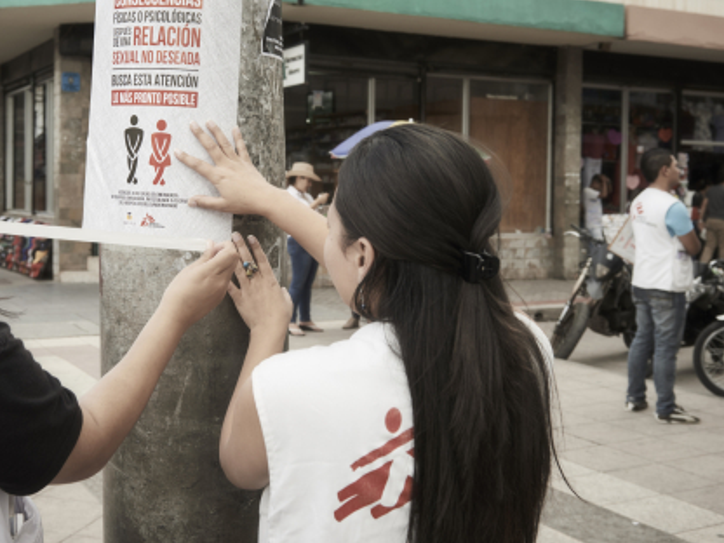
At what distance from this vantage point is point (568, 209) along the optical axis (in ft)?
49.6

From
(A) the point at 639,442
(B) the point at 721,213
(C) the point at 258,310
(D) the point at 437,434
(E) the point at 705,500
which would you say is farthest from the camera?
(B) the point at 721,213

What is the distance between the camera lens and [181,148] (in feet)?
5.94

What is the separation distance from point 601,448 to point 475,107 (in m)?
9.57

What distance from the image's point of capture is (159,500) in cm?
197

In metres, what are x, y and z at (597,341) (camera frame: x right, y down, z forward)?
(2.59, 0.77, 9.99)

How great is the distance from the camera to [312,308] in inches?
463

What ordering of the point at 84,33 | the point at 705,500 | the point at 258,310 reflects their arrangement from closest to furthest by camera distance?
the point at 258,310 < the point at 705,500 < the point at 84,33

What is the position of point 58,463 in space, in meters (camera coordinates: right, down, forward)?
(-0.46, 0.29, 1.31)

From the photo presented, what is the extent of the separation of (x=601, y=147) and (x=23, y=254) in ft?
33.7

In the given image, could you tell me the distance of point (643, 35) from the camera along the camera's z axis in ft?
45.9

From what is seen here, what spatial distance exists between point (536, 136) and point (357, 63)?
12.4 ft

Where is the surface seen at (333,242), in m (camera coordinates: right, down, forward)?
(-0.05, -0.05, 1.57)

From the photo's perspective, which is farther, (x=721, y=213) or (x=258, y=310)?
(x=721, y=213)

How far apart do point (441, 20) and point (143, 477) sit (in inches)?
449

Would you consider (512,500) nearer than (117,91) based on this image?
Yes

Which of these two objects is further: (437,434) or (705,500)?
(705,500)

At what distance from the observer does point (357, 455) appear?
136cm

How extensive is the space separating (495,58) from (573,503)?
10.9 m

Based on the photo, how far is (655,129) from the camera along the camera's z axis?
1641 centimetres

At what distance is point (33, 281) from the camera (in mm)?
13195

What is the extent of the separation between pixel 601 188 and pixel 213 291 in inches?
571

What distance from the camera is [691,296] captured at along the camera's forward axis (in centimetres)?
805
